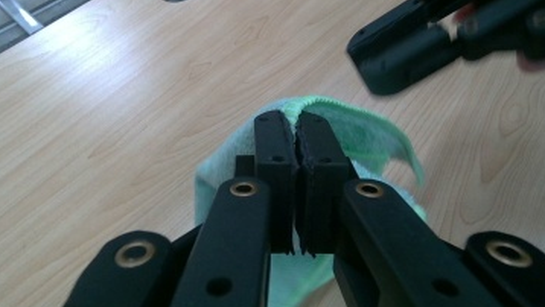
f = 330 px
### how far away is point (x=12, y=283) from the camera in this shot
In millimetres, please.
245mm.

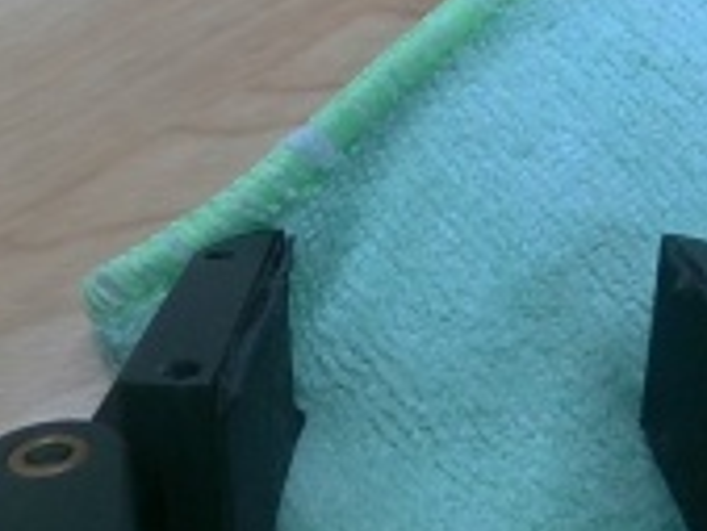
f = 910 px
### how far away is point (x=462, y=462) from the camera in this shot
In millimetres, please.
98mm.

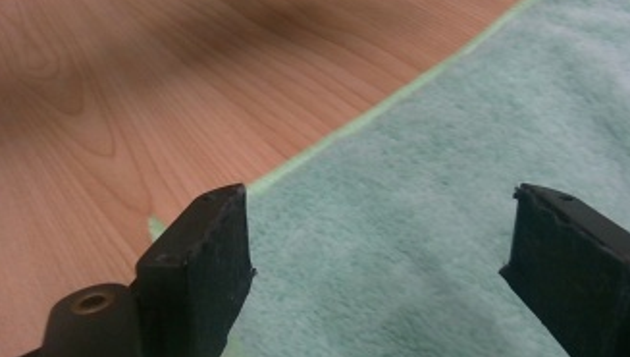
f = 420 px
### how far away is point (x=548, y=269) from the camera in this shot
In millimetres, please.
82mm.

